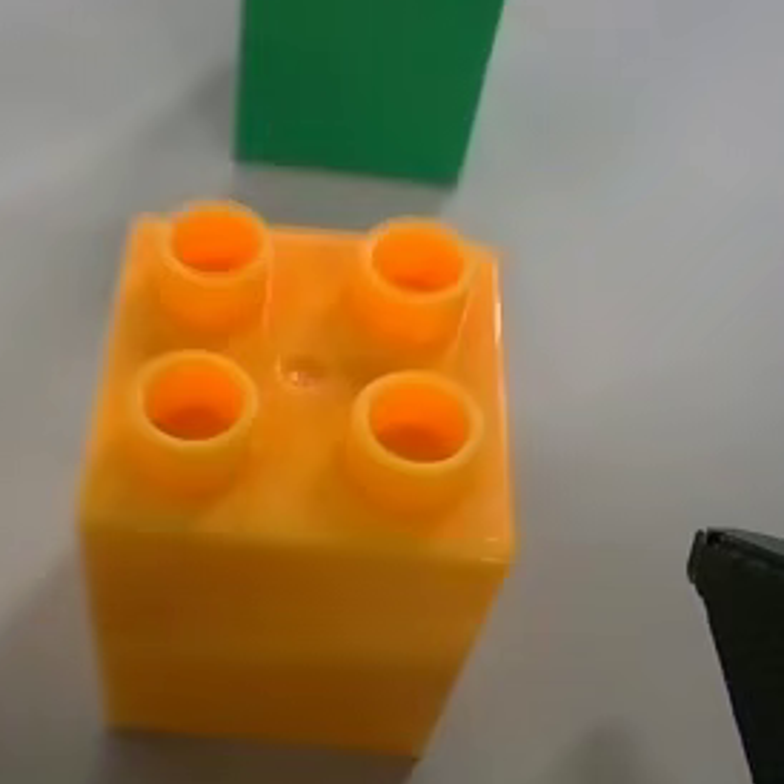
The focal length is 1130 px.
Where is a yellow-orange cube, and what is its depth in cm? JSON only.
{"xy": [296, 513], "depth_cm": 8.8}
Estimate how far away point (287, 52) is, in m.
0.149
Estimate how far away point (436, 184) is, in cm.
16.1
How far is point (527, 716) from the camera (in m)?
0.112
